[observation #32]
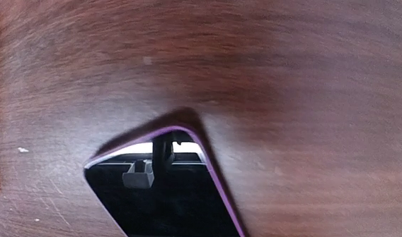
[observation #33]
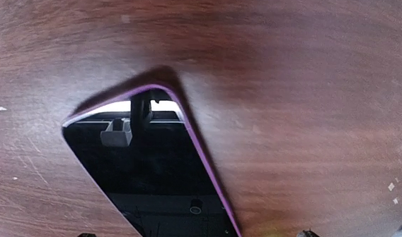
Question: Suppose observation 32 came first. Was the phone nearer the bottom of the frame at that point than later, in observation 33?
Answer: yes

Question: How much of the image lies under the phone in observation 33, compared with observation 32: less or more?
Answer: more

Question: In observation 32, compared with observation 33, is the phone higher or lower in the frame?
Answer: lower

